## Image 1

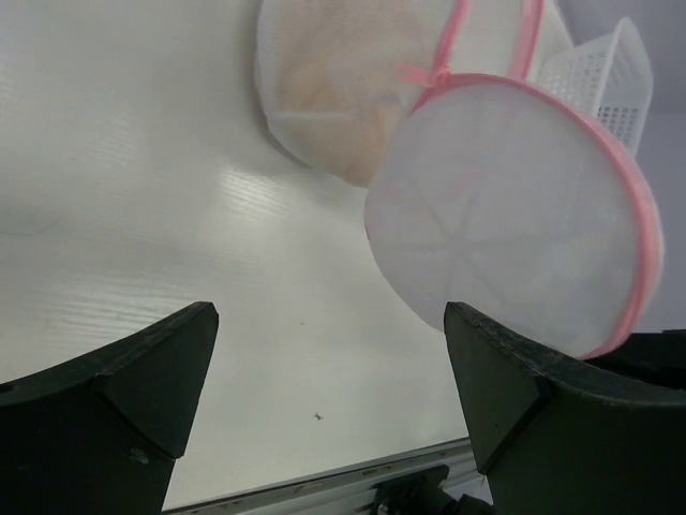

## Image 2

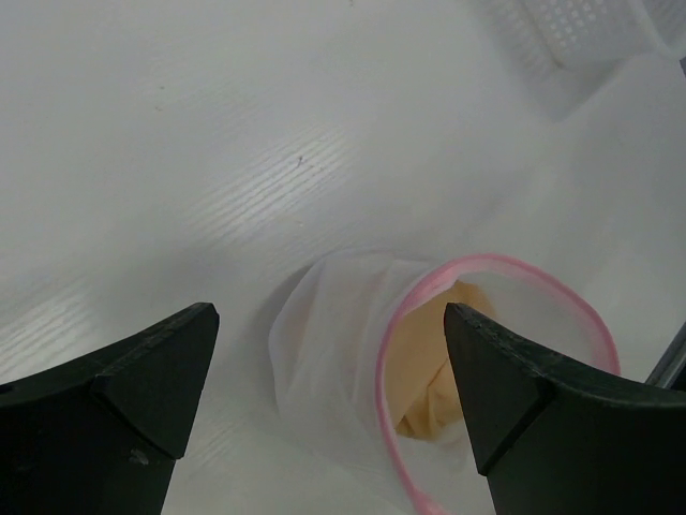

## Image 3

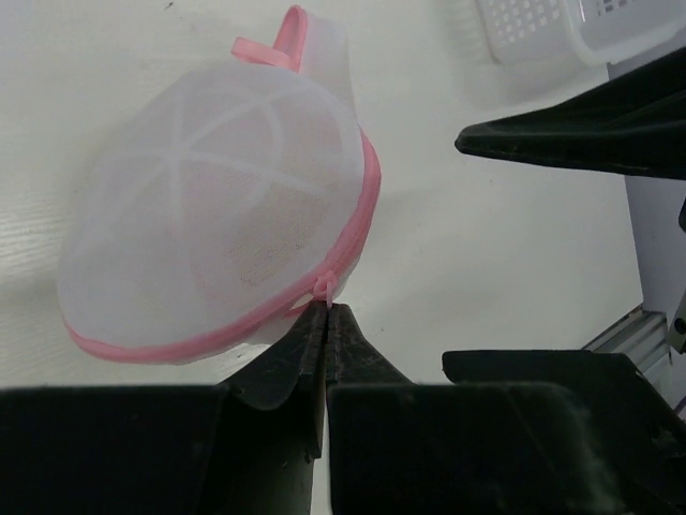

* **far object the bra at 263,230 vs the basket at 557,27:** basket
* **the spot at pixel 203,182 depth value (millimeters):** 170
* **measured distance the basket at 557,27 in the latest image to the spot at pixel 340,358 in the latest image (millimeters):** 395
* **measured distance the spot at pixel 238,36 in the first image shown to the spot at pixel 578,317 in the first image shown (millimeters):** 277
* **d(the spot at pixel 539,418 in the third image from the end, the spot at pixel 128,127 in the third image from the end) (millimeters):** 272
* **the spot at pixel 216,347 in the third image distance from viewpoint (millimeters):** 154
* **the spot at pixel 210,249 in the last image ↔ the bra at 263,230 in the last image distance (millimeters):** 22
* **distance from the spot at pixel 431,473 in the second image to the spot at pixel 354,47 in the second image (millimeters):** 354
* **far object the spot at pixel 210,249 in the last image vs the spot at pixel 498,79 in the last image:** spot at pixel 498,79 in the last image
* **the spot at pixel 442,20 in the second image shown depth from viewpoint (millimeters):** 379
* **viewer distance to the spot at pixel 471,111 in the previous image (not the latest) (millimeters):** 388
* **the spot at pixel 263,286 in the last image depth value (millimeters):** 156
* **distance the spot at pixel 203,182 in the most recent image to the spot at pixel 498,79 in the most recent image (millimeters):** 396
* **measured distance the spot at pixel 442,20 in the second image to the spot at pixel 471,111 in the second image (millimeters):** 85
